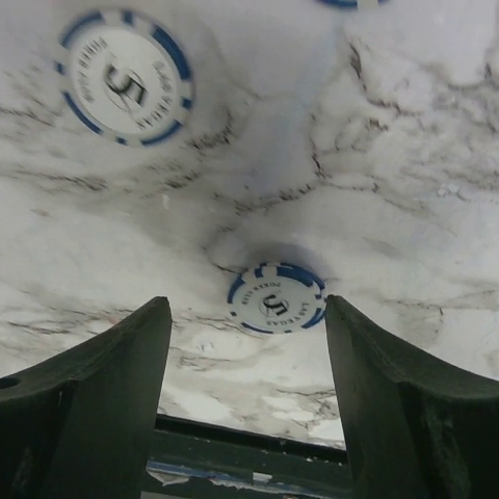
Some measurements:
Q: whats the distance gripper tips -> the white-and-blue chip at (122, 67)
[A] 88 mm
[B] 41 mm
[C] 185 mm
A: [A] 88 mm
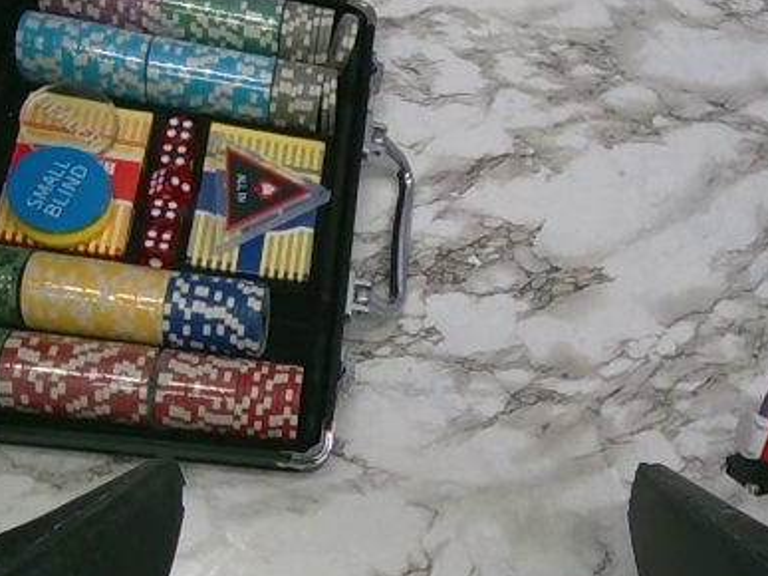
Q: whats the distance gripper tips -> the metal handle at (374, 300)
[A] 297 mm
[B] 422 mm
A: [A] 297 mm
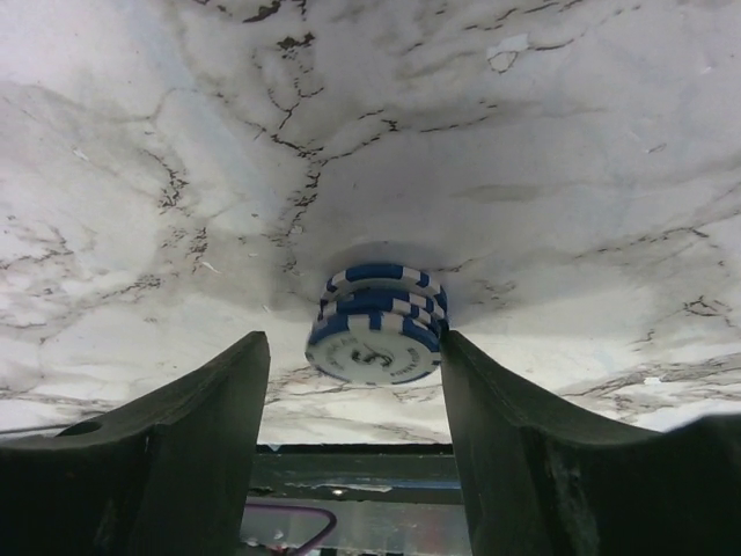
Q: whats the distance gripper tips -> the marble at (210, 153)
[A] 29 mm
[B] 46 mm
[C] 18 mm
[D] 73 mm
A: [D] 73 mm
